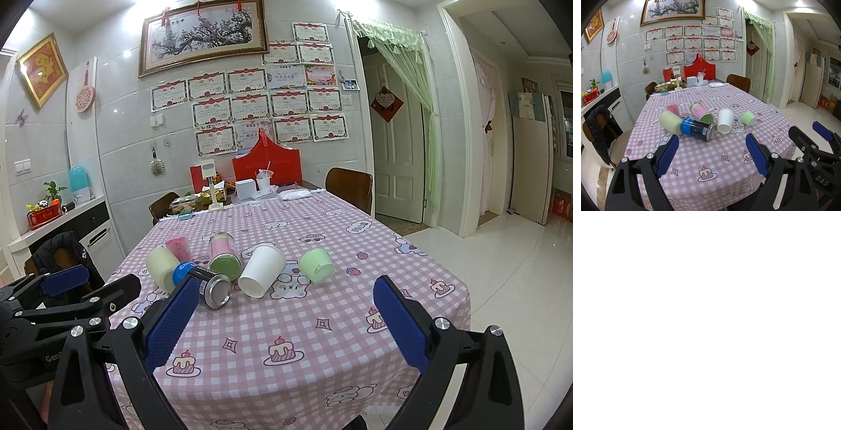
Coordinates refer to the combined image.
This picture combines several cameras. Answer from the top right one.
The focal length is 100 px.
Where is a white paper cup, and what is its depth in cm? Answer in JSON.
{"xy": [725, 121], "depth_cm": 37.8}
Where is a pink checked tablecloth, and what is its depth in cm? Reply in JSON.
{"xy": [711, 154], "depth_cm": 30.3}
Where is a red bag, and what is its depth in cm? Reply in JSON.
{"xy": [699, 69], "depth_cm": 121.6}
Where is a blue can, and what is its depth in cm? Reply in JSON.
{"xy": [698, 129], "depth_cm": 33.3}
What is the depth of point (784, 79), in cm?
172.9
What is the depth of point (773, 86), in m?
2.101
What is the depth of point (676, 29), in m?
1.015
